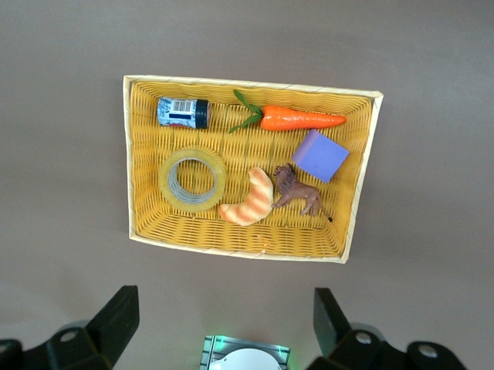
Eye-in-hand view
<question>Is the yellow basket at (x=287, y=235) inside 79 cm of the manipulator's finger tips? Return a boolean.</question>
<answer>true</answer>
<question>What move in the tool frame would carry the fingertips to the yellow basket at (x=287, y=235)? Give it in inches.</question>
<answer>right by 3.4 in, then down by 3.1 in, then forward by 15.3 in</answer>
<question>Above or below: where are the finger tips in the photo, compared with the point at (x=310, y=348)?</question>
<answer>above</answer>
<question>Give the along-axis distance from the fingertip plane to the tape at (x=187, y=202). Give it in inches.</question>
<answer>roughly 14.1 in</answer>
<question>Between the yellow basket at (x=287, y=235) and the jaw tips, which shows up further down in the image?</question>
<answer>the jaw tips</answer>
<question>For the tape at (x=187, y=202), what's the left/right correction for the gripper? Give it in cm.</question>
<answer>left by 9.2 cm</answer>
